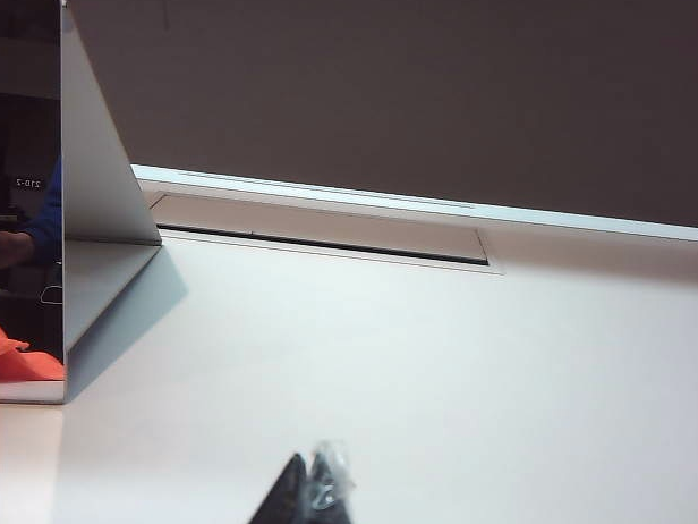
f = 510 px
Give the depth of pixel (619, 93) relative to the camera. (in inches) No need to be exact.
22 in
Does the gap between the lens and pixel (93, 446) exceed 17 in? (Y/N)
N
how about pixel (330, 317), is it farther than 10 in from the camera
(Y/N)
Y
